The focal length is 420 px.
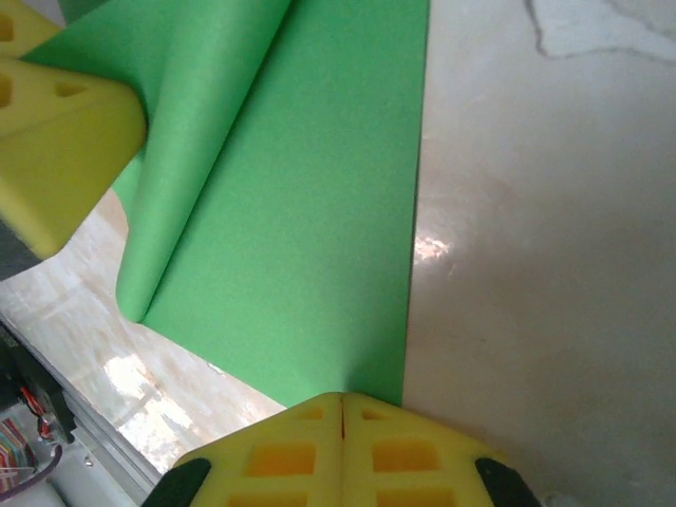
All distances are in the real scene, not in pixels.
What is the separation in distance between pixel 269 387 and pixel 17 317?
314 mm

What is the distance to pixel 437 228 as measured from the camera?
63 millimetres

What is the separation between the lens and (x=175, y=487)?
0.057 metres

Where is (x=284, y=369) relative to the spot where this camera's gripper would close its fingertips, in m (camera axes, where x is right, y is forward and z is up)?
(-0.014, 0.011, 0.007)

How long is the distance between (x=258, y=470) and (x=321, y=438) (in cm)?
1.2

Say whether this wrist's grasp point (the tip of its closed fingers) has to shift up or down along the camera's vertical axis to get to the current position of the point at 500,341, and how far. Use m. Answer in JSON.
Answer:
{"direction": "up", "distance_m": 0.022}

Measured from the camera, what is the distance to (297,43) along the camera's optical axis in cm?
6.5

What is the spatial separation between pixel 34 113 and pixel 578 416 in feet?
0.343

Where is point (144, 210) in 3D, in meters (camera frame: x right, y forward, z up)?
(-0.045, 0.095, 0.011)

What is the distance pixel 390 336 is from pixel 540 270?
0.031 meters

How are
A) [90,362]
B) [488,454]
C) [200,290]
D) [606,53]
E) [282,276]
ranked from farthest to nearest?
[90,362]
[200,290]
[282,276]
[488,454]
[606,53]

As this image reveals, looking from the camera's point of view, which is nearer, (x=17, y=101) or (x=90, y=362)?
(x=17, y=101)

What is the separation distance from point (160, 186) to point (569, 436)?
0.287 ft

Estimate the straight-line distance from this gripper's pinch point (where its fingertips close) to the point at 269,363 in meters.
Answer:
0.025

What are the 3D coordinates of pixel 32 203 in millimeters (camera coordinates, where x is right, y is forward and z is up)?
(-59, 79, 11)

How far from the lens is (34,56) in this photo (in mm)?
82

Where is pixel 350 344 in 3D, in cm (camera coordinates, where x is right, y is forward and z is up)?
(0.2, 8.6, -1.8)

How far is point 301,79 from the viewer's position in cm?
6.7

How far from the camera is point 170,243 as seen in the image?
0.104 m

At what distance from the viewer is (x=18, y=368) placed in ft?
1.194

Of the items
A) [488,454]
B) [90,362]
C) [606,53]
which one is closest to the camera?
[606,53]

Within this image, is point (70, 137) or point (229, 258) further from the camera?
point (229, 258)

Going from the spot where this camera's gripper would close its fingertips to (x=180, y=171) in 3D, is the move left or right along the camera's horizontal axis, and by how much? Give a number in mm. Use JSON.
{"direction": "left", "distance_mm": 32}

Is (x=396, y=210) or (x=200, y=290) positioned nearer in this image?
(x=396, y=210)

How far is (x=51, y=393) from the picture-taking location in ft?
1.075

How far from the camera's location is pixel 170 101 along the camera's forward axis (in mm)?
73

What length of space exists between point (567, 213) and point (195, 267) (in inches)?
3.54
